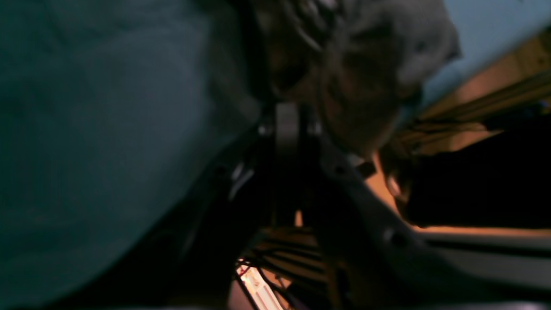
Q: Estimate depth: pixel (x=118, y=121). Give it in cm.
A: 21.0 centimetres
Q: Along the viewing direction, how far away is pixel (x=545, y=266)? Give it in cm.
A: 14.9 centimetres
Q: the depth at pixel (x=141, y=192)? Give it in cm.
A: 20.6 centimetres
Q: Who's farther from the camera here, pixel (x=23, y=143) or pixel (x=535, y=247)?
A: pixel (x=23, y=143)
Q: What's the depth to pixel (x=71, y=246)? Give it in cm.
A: 18.8 centimetres
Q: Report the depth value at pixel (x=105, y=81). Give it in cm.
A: 21.2 centimetres
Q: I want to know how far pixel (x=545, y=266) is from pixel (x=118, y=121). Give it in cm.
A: 27.7 centimetres
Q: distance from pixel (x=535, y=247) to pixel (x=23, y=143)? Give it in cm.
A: 32.0 centimetres
